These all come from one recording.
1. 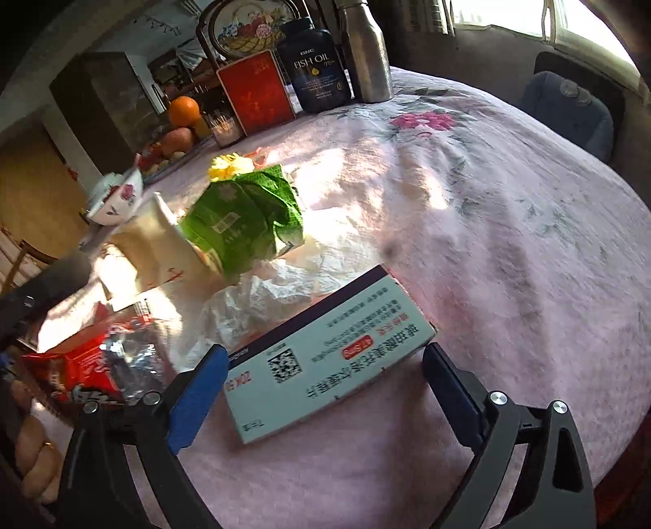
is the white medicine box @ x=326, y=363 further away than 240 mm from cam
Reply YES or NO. NO
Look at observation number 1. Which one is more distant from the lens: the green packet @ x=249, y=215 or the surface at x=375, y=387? green packet @ x=249, y=215
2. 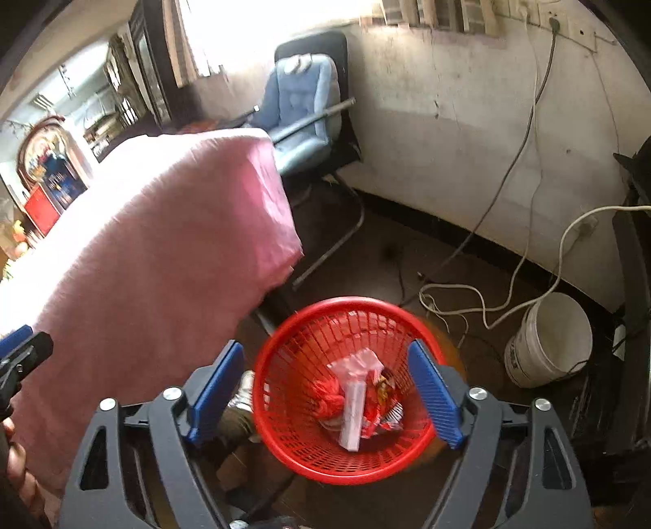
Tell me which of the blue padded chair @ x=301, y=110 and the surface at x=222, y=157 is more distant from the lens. blue padded chair @ x=301, y=110
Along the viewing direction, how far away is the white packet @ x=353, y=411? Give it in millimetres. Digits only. 316
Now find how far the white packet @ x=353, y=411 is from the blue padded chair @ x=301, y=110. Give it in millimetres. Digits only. 980
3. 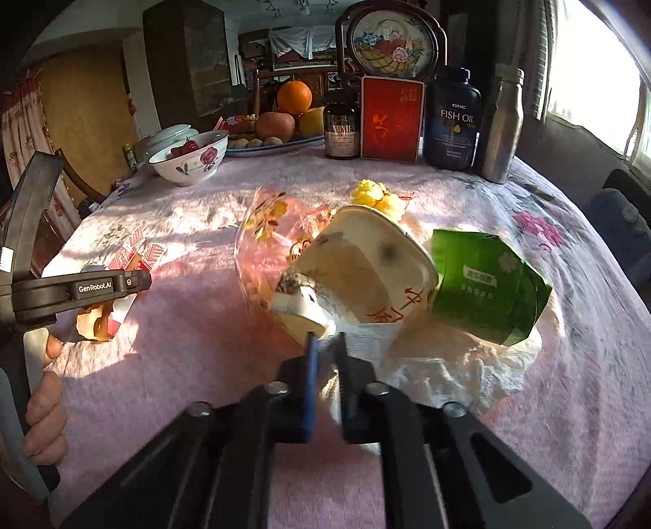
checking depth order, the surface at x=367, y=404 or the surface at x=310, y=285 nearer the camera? surface at x=367, y=404
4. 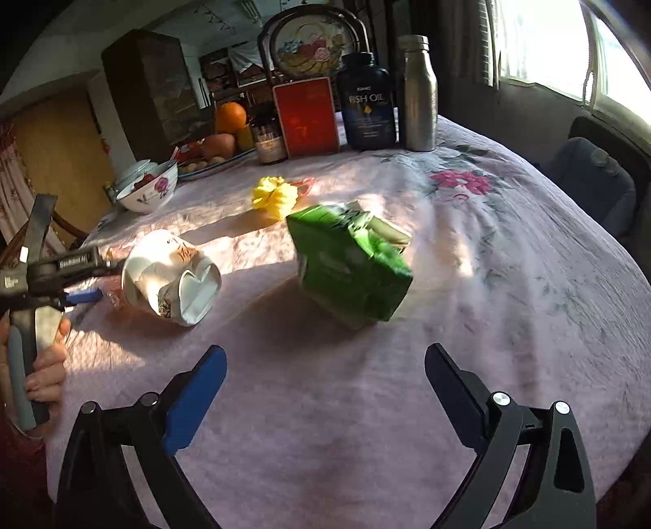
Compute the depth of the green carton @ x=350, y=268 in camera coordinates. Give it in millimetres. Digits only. 146
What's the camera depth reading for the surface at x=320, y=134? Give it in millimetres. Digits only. 389
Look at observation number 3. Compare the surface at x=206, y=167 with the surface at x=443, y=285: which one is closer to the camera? surface at x=443, y=285
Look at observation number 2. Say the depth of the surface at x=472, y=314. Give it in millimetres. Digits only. 818
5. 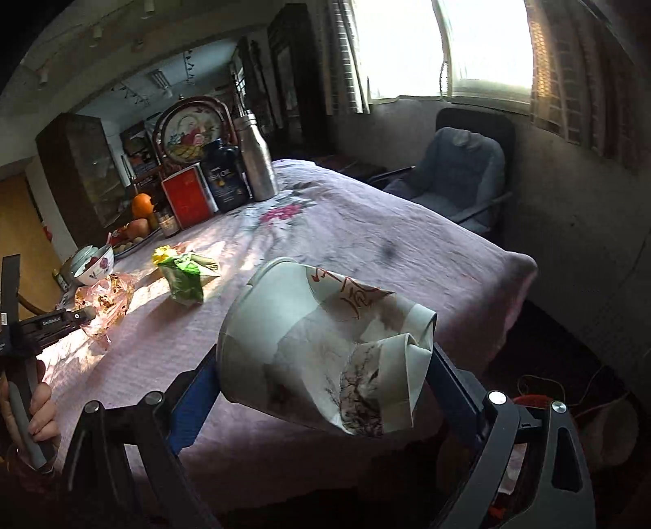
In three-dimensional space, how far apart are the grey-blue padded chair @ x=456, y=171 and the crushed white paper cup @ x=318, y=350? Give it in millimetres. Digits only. 1034
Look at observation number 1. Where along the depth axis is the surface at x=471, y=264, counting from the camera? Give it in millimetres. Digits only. 130
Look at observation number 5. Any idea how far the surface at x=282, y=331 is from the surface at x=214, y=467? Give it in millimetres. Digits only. 161
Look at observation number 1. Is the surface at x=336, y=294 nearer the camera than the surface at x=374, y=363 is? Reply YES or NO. NO
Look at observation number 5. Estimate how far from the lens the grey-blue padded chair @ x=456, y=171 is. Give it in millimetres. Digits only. 856
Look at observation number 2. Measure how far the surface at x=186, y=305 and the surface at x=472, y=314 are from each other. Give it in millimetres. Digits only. 912
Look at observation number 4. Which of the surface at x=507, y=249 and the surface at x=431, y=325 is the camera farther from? surface at x=507, y=249
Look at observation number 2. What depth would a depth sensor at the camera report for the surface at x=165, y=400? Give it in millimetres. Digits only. 62
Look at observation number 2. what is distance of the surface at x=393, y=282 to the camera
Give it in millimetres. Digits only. 981
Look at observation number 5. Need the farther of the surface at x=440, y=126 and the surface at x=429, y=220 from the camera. surface at x=440, y=126
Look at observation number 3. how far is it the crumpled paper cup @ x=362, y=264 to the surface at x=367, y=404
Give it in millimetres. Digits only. 79
